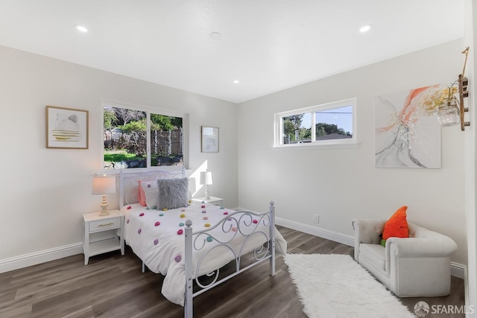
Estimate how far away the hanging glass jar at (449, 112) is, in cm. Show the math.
Edges: (448, 98), (448, 126)
Real size ≈ 21.3 cm
Size in the image = 126 - 98 = 28 px
Focal length ≈ 210 px
Distance = focal length * real size / size in the image = 210 * 21.3 / 28 = 159.8 cm
